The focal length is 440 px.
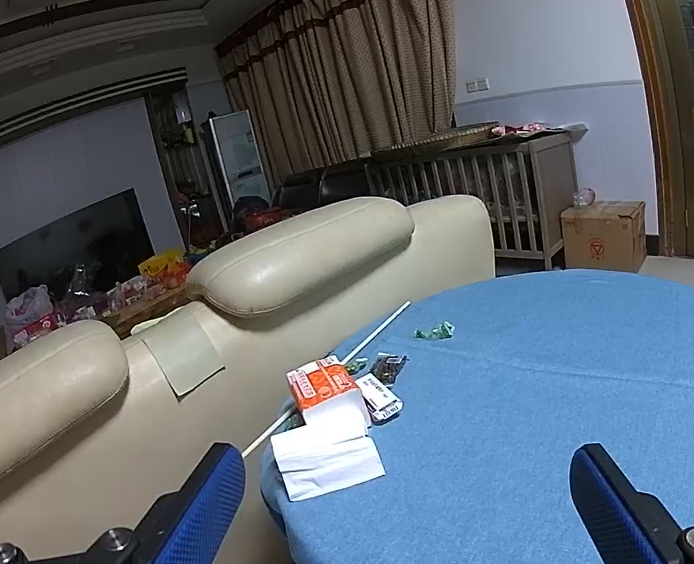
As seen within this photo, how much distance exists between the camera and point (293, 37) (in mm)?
3792

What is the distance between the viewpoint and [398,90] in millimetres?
3291

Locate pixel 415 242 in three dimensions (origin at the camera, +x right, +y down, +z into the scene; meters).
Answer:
(0.169, -0.100, 1.090)

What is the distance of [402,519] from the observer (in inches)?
17.12

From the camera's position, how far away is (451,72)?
2950mm

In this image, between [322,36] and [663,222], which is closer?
[663,222]

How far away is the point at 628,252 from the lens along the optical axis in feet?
6.962

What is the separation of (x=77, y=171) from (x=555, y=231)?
14.272 feet

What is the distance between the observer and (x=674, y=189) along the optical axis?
2.134 meters

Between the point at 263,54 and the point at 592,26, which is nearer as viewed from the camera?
the point at 592,26

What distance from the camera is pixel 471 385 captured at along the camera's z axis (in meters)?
0.645

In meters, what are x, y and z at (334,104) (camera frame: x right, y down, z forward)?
(-0.150, -1.618, 3.793)

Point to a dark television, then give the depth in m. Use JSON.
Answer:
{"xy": [75, 252], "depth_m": 3.734}

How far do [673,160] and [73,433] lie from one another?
118.41 inches

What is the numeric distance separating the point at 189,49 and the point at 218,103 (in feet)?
2.649

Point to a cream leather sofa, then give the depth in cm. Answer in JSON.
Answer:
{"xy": [233, 331], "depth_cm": 79.3}

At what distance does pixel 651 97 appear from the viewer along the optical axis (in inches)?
79.32

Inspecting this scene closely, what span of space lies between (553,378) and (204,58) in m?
5.393

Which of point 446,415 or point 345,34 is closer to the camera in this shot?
point 446,415

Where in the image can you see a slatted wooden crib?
(477, 188)

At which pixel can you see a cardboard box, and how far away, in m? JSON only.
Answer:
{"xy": [604, 235], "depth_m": 2.186}
